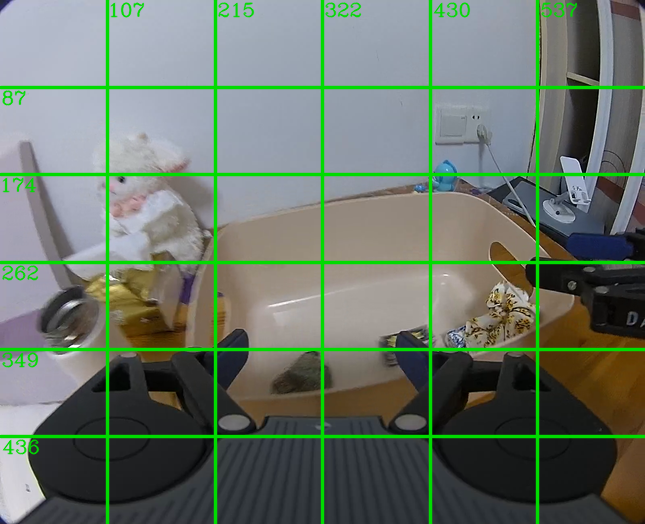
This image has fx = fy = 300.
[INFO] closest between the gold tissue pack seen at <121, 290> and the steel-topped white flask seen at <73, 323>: the steel-topped white flask
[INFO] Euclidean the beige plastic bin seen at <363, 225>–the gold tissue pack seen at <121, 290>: 30 centimetres
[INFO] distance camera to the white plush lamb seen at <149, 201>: 34 centimetres
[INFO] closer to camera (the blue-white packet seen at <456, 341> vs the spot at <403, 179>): the blue-white packet seen at <456, 341>
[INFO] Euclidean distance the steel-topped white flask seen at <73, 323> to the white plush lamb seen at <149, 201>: 24 centimetres
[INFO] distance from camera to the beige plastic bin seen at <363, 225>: 32 centimetres
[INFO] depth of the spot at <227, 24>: 33 centimetres
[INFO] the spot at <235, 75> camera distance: 38 centimetres
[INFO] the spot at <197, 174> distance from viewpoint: 46 centimetres
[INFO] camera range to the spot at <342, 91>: 46 centimetres
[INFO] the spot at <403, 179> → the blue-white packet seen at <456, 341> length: 43 centimetres
